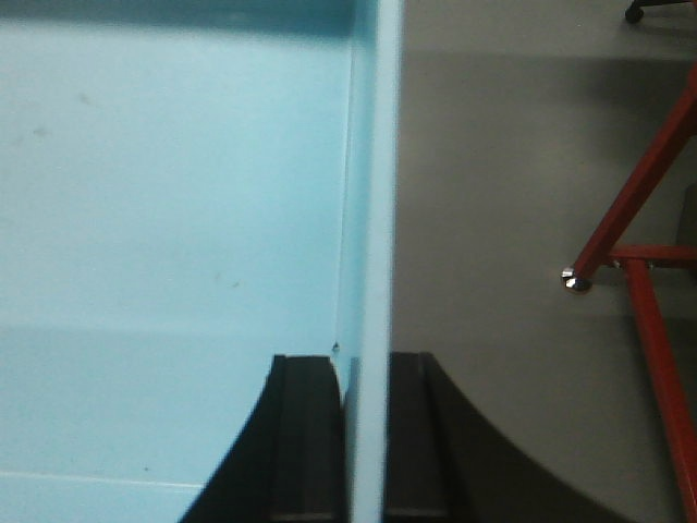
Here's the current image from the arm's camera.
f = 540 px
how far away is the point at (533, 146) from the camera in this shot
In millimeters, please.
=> 1584 millimeters.
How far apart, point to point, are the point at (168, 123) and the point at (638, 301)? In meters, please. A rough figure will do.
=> 1.34 meters.
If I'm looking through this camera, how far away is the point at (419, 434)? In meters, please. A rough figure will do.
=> 0.09 meters.
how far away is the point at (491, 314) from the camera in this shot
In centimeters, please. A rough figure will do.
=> 135 centimeters.
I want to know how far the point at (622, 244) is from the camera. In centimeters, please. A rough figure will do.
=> 143 centimeters.
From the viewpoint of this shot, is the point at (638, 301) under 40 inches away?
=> No.
